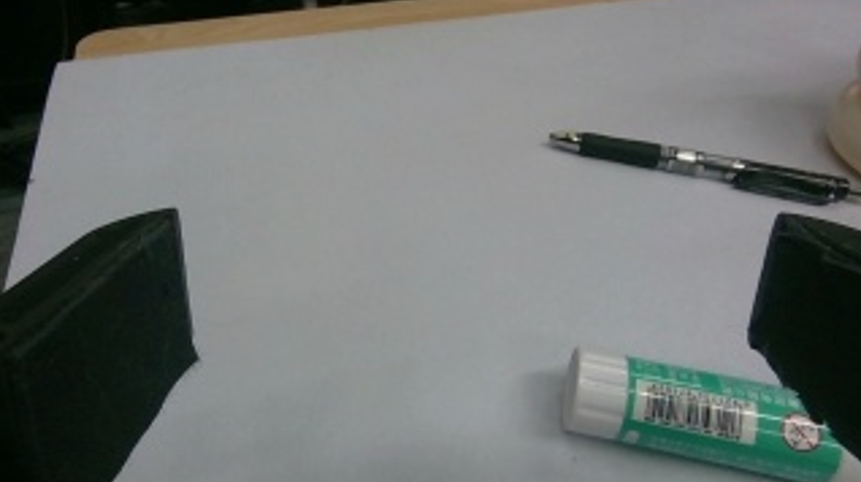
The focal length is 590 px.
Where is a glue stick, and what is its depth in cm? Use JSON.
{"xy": [724, 421], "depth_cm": 16.2}
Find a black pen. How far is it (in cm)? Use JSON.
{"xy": [808, 188], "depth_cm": 27.4}
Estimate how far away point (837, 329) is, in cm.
7.8
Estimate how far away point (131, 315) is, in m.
0.074
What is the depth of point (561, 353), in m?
0.205
